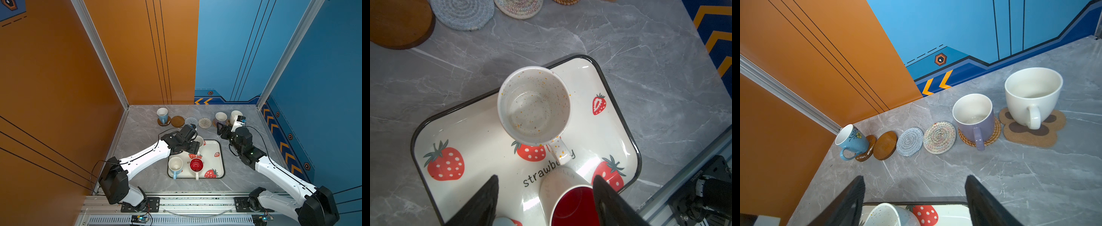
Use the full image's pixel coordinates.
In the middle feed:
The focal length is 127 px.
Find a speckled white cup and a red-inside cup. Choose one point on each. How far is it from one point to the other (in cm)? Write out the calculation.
Speckled white cup: at (534, 103), depth: about 24.2 cm
Red-inside cup: at (573, 205), depth: about 22.9 cm
Gap across the image: about 18.7 cm
Depth gap = 24.2 - 22.9 = 1.3 cm
Straight-line distance = sqrt(gap across the image^2 + depth gap^2) = sqrt(18.7^2 + 1.3^2) = 18.7 cm
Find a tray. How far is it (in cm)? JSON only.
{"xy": [468, 127], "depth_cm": 21.8}
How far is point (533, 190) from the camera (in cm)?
22.9
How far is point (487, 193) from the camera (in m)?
0.074
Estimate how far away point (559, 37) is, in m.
0.279
